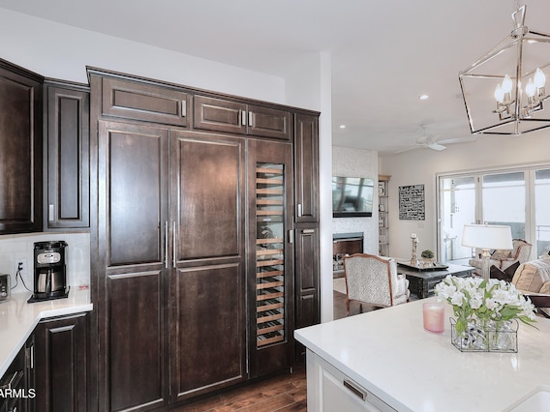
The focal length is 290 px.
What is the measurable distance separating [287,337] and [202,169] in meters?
1.63

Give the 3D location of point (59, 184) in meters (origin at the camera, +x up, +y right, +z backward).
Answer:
(0.15, -1.49, -2.04)

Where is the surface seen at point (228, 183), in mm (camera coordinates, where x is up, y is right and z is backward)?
(184, -379, -2376)

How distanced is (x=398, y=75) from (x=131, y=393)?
381 cm

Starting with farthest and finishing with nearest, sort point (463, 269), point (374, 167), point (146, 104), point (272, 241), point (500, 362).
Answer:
point (374, 167) → point (463, 269) → point (272, 241) → point (146, 104) → point (500, 362)

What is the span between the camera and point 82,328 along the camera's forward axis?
1911 mm

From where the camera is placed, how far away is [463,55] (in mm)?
2792

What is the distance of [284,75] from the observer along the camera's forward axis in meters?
3.25

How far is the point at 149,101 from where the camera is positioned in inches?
83.3

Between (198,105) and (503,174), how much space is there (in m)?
6.26

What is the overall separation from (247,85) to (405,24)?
1.55 metres

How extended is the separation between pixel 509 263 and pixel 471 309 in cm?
485

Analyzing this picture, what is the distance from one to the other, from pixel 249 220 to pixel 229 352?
3.51ft

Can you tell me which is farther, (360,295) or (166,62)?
(360,295)

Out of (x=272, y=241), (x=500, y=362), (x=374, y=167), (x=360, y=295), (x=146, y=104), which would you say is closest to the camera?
(x=500, y=362)

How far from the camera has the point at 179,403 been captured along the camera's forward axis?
7.23 feet

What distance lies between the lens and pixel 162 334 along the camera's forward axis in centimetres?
211

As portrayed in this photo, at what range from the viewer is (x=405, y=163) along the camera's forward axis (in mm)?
7606

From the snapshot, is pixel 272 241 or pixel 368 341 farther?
pixel 272 241

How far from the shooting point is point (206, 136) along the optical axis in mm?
2302

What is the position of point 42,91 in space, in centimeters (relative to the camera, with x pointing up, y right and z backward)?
(78, -159, -201)

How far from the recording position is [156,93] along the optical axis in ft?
7.00

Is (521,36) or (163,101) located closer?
(521,36)
